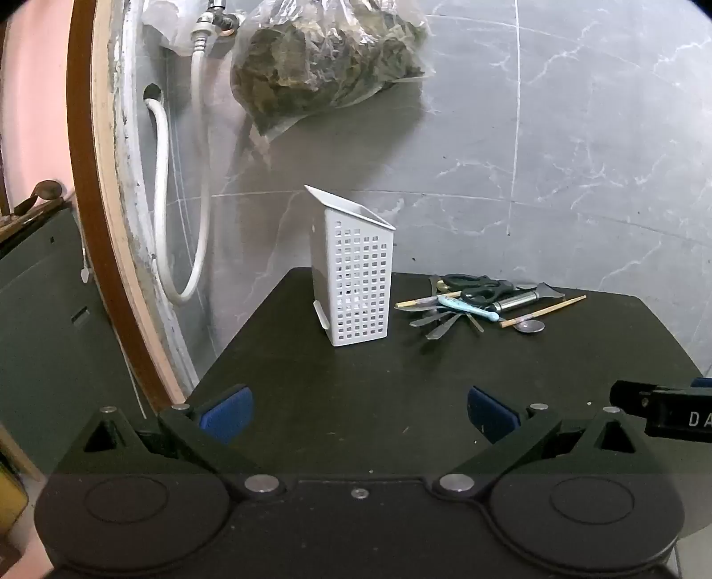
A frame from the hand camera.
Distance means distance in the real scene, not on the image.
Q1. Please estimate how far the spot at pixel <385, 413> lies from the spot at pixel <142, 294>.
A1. 55.0 cm

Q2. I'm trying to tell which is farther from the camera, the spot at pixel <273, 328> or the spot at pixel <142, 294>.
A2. the spot at pixel <142, 294>

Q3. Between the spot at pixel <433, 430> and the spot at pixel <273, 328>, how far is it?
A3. 25.7 cm

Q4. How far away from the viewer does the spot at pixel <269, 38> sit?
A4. 28.3 cm

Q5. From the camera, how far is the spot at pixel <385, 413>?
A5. 31.4 cm

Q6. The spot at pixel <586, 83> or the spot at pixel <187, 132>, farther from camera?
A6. the spot at pixel <187, 132>

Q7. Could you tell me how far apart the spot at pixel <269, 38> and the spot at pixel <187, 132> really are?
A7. 35.2 cm

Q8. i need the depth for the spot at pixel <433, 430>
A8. 29.2 cm

